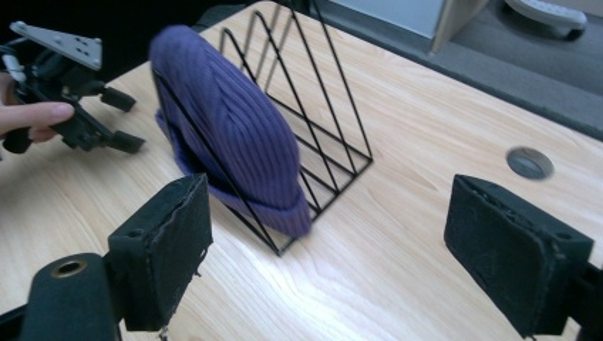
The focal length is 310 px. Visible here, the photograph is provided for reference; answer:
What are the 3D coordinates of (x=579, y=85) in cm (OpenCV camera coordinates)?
(112.9, -34.6, 123.9)

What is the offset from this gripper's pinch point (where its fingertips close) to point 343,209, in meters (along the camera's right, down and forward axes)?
(0.038, 0.033, 0.224)

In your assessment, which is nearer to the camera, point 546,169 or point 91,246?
point 91,246

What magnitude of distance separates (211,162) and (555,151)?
0.397m

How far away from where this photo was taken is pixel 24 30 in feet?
0.998

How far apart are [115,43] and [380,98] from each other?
4.547 feet

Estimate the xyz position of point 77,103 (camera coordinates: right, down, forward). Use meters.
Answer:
(-0.256, -0.079, 0.352)

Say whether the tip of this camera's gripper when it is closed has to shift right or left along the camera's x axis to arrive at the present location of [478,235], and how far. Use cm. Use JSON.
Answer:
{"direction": "right", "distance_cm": 3.8}

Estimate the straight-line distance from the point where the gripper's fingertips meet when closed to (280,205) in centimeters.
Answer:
15.9

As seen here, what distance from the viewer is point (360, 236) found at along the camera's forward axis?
0.317 meters

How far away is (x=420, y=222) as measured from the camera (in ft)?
1.056

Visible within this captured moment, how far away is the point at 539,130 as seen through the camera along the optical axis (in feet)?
1.263

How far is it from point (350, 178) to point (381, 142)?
2.71 inches

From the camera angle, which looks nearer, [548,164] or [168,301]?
[168,301]

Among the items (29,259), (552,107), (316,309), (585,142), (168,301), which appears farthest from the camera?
(552,107)

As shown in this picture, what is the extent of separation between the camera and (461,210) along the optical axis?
87mm

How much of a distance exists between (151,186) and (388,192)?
27.9cm

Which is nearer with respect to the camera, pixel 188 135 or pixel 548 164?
pixel 188 135

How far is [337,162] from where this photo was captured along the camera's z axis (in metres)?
0.369

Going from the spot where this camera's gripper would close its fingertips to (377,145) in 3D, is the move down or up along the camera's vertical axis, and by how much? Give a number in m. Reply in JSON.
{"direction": "up", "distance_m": 0.040}

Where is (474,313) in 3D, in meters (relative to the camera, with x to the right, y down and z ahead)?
(0.153, 0.125, 0.269)

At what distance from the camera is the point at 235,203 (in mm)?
305

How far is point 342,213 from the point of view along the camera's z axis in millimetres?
333

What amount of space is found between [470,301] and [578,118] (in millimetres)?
1279

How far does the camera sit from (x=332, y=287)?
289 millimetres

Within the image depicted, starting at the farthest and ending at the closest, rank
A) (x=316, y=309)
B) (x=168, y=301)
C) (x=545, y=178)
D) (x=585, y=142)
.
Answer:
(x=585, y=142), (x=545, y=178), (x=316, y=309), (x=168, y=301)

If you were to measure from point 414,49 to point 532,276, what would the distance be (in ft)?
5.196
